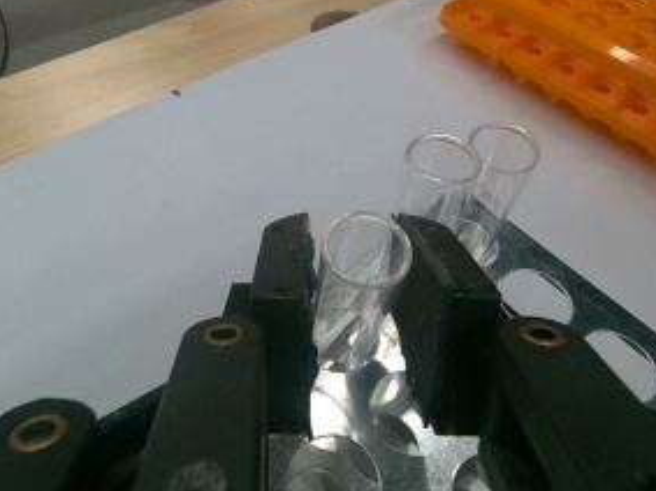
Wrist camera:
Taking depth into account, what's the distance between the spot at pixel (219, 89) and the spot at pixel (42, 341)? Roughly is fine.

Straight line: 168 mm.

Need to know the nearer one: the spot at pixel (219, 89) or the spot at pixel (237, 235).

Looks like the spot at pixel (237, 235).

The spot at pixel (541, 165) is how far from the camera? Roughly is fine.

Approximately 273 mm.

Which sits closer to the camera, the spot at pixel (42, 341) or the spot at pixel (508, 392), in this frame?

The spot at pixel (508, 392) is the nearer one.

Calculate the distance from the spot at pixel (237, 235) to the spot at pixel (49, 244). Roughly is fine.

Somewhere around 82 mm.

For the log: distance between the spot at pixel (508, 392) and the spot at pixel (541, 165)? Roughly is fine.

I'd say 232 mm.

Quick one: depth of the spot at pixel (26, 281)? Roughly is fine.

It's roughly 203 mm from the lens.

